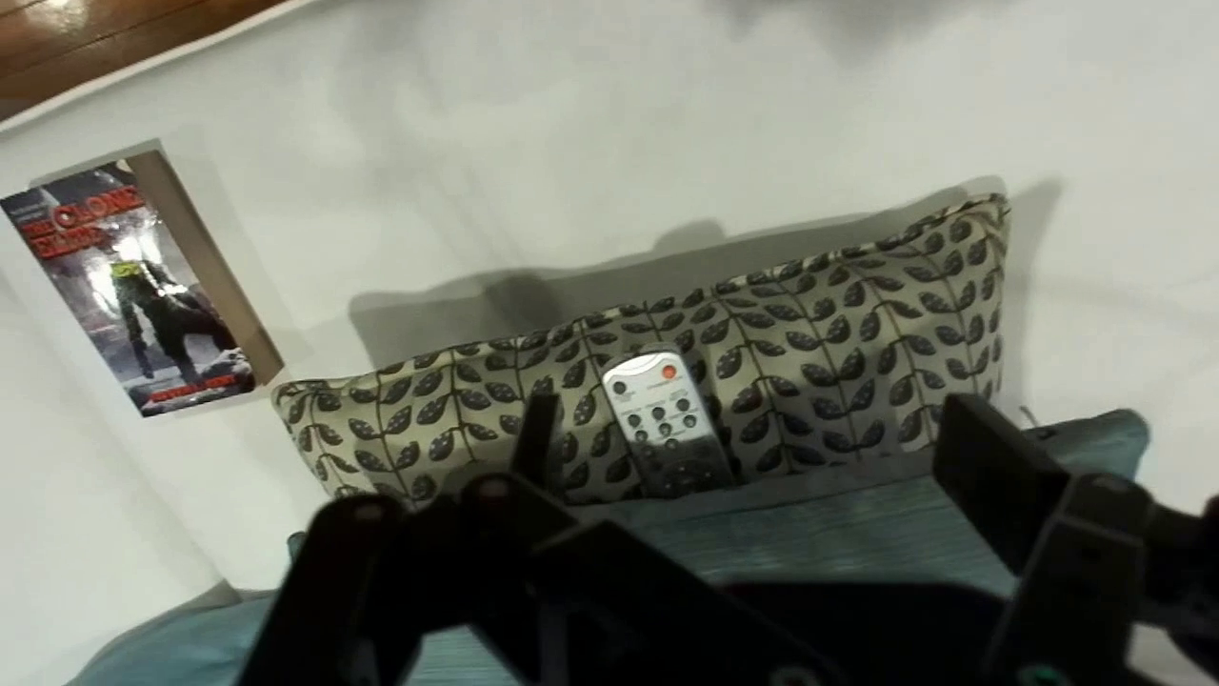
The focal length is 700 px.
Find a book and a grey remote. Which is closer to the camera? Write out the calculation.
Book: at (143, 294), depth ≈ 47.6 cm
Grey remote: at (657, 405), depth ≈ 37.3 cm
Compare the depths: 37.3 < 47.6
Closer to the camera: grey remote
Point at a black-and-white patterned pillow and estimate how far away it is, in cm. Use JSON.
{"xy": [837, 381], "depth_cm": 39.8}
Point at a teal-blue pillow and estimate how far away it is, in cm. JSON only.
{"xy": [809, 537], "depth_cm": 30.0}
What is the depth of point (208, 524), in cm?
60.8
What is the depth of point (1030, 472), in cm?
12.5
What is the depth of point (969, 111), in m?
0.454
